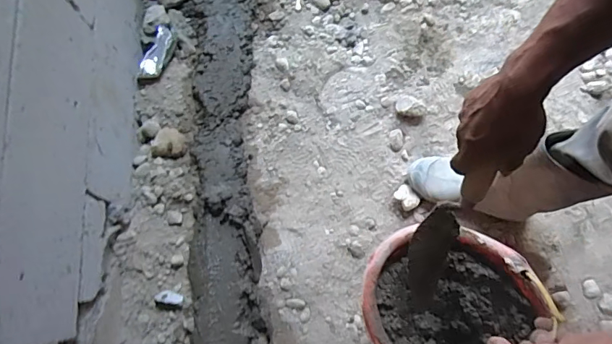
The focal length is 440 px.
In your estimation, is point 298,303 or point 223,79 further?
point 223,79

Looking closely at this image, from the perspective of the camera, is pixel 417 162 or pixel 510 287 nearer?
pixel 510 287

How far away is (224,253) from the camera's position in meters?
0.91

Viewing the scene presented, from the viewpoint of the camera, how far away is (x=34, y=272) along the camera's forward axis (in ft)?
1.88

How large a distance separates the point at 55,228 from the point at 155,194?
316 millimetres

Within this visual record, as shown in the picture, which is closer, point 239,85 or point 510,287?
point 510,287

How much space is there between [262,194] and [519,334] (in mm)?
551

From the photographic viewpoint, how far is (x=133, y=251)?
87.3cm

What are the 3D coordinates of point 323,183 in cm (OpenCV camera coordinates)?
(3.8, 2.7, 98.6)

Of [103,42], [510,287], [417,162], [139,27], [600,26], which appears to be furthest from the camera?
[139,27]

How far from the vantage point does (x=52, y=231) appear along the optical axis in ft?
2.05

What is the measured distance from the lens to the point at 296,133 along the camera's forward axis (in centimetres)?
101.0

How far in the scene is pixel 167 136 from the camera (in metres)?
0.95

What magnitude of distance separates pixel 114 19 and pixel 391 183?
68.0 cm

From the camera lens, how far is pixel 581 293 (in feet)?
3.11

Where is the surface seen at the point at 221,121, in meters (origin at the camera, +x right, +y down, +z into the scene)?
(-0.190, -0.113, 0.977)

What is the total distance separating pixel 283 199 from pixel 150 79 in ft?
1.35

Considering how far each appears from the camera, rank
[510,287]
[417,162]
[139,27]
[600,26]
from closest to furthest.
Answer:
[600,26]
[510,287]
[417,162]
[139,27]

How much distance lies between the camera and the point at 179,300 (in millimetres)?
874

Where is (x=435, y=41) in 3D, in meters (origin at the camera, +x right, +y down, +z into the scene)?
(0.324, -0.325, 1.088)

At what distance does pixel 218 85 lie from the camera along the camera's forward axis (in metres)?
1.00

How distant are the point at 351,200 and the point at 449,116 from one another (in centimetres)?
31.7

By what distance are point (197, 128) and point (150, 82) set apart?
0.15 metres
